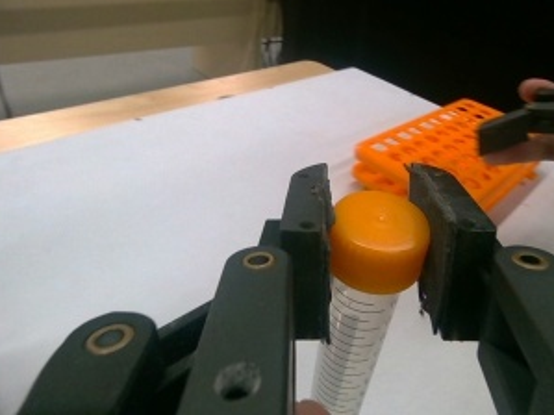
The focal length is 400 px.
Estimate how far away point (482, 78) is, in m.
1.14
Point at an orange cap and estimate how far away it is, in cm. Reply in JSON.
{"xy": [380, 226], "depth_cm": 9.3}
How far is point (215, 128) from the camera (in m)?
0.46
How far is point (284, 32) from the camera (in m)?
1.52
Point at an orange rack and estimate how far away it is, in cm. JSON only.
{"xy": [432, 141], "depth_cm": 42.4}
